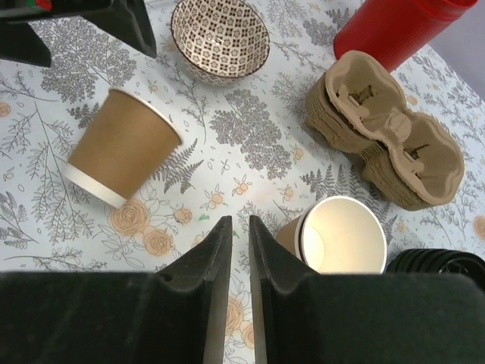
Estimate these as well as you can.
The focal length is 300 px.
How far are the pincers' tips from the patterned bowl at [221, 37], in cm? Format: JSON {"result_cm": 32.3}
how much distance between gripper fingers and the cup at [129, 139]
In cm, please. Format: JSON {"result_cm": 15.5}
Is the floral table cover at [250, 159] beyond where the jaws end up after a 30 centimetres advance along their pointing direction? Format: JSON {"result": false}
